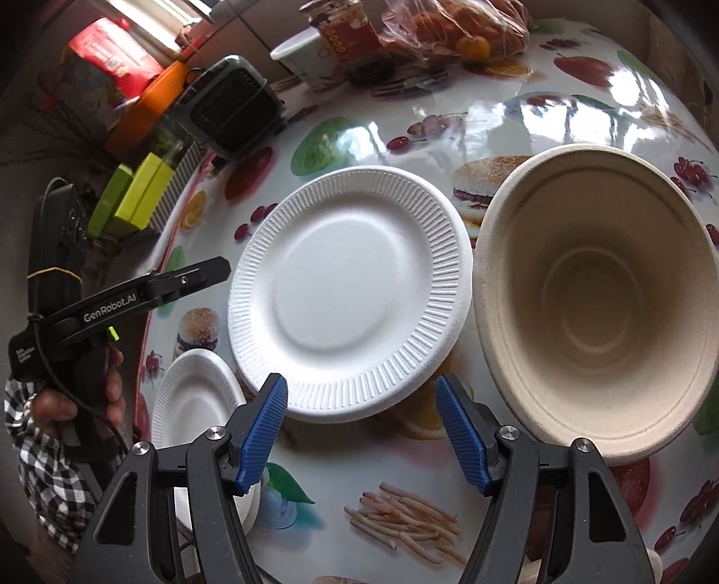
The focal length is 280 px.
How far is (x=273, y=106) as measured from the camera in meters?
0.292

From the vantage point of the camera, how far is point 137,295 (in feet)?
0.368

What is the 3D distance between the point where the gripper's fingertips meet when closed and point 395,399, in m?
0.019

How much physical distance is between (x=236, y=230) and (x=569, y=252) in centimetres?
29.1

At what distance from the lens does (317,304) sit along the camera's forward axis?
18.0 centimetres

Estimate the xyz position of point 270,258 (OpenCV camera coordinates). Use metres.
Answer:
(-0.069, -0.037, 0.208)

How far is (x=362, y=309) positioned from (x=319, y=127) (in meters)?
0.230

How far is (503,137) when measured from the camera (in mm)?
161

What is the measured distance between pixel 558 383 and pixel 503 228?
0.077 meters

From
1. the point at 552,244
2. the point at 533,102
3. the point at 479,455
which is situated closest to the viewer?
the point at 479,455

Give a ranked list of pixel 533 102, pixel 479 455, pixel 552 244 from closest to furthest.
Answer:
pixel 479 455 < pixel 552 244 < pixel 533 102

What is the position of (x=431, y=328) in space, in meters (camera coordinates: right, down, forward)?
(0.036, 0.011, 0.135)

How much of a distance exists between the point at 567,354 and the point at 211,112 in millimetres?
413

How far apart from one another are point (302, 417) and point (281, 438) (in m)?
0.042

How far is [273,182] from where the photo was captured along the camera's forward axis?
263 millimetres

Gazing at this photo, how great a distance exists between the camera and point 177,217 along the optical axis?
0.432 metres

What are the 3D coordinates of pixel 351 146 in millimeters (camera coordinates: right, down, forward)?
(-7, -148, 227)

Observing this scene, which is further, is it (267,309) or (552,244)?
(267,309)

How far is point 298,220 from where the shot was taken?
0.207 metres

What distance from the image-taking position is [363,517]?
0.128 meters

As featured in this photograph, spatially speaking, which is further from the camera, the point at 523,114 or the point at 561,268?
the point at 523,114

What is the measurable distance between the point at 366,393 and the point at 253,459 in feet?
0.244

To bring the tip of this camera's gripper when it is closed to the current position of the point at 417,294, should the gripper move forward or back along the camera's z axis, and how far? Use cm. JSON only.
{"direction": "forward", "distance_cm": 2.1}

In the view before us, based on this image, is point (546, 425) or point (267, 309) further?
point (267, 309)

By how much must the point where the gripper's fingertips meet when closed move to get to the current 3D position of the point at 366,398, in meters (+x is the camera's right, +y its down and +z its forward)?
(0.003, 0.011, 0.005)

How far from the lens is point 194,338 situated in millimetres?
249

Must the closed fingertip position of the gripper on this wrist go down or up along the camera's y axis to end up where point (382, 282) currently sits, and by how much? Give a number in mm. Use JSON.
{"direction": "up", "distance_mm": 50}
